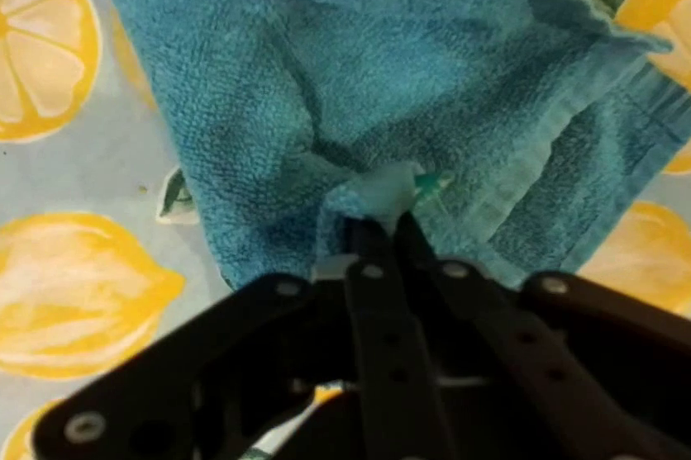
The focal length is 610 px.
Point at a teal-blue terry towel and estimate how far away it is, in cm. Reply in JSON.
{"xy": [402, 78], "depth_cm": 20.9}
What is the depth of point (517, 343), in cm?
9.6
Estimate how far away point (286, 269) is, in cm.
19.3
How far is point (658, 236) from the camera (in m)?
0.242
